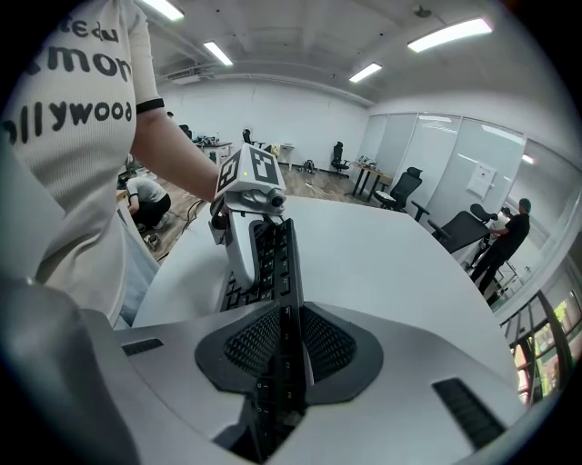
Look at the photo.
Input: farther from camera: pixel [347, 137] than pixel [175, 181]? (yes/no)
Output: Yes
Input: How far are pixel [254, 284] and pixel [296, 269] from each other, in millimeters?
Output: 55 mm
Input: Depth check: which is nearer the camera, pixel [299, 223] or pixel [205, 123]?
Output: Pixel [299, 223]
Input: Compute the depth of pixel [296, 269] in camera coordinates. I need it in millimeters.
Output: 136 mm
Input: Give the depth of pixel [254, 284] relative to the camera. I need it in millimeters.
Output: 150 mm
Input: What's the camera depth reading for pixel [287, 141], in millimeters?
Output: 4066 mm
